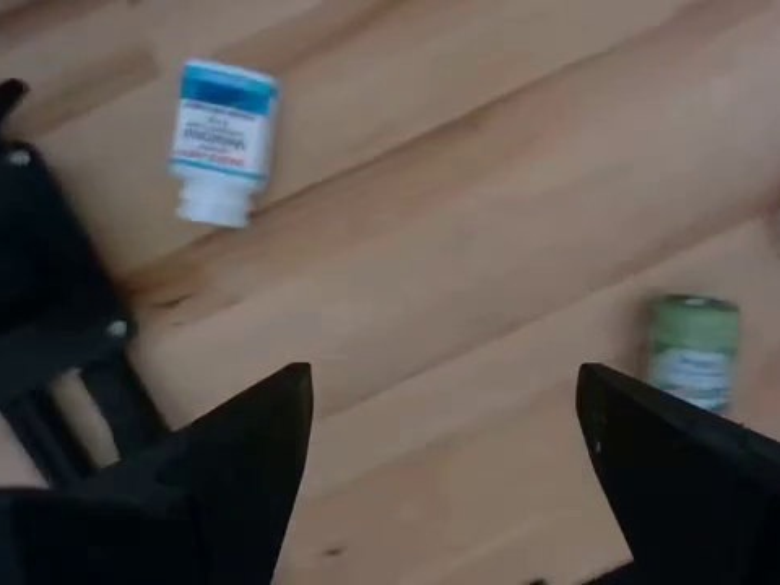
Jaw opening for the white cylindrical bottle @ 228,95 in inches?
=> 1.9
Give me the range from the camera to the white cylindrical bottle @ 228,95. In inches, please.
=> 10.8
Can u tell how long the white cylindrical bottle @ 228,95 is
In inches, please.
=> 3.2
